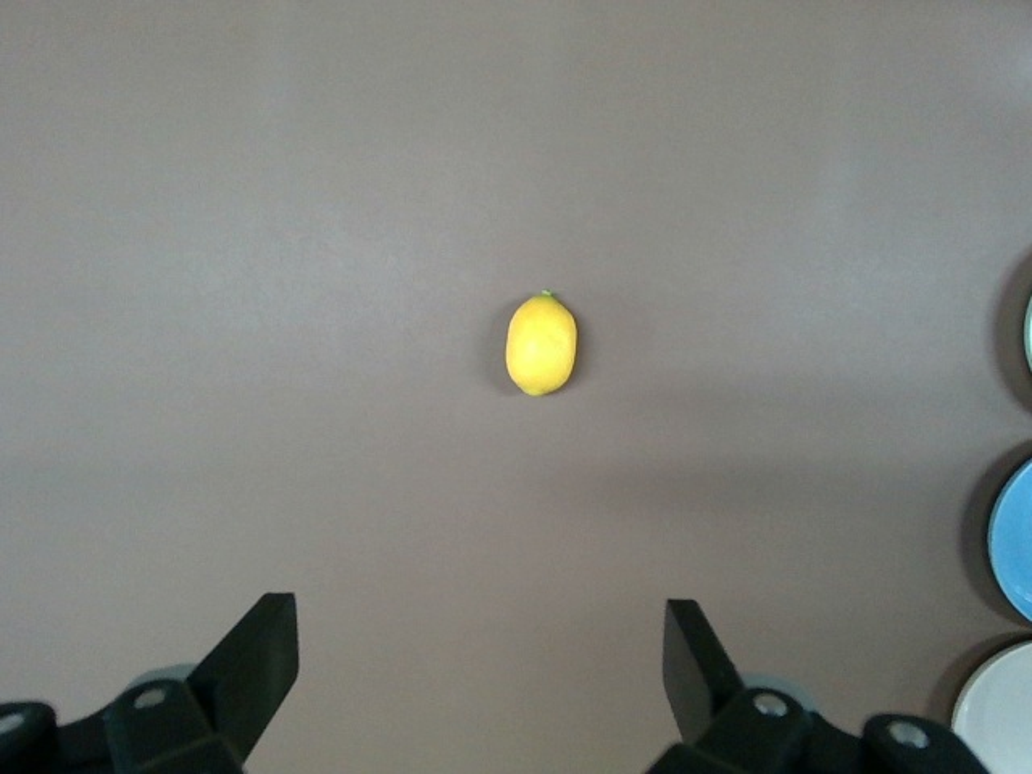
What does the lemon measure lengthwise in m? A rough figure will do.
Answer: That's around 0.09 meters.
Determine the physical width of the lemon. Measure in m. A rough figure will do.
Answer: It measures about 0.06 meters.
